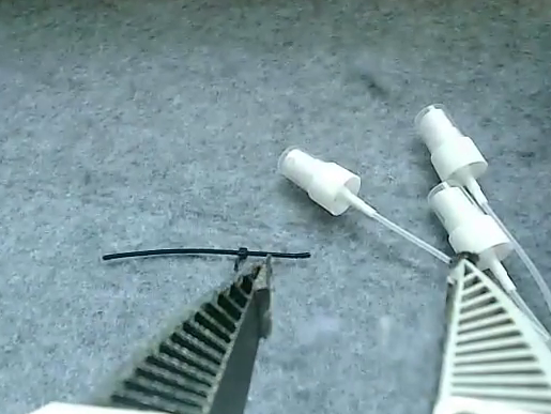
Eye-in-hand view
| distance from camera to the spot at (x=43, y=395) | 22.6 cm |
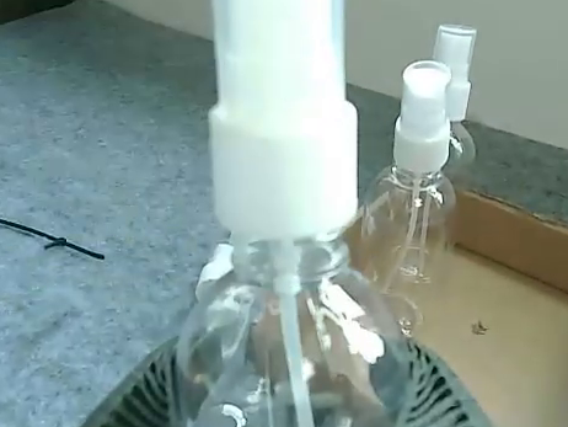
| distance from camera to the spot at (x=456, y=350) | 28.3 cm |
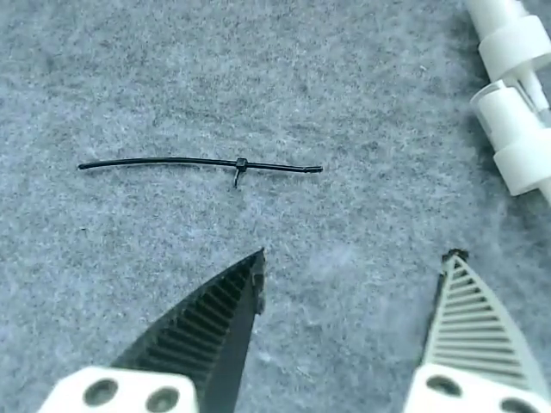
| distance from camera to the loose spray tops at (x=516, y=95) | 14.4 cm |
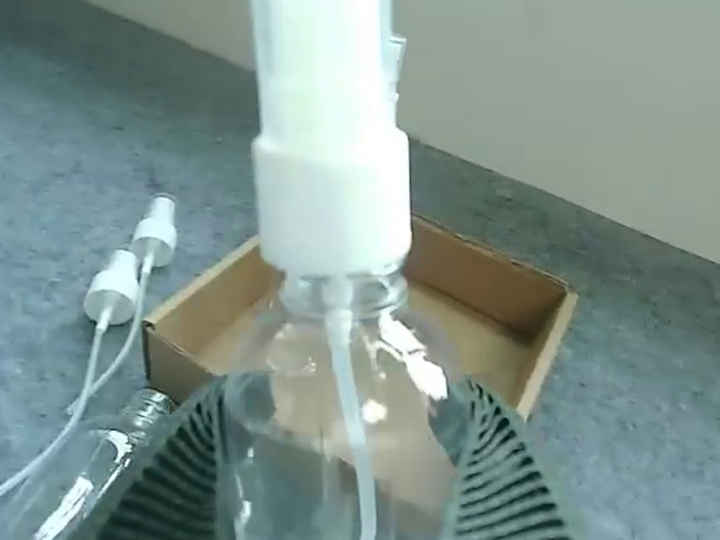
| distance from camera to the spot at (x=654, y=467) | 28.4 cm |
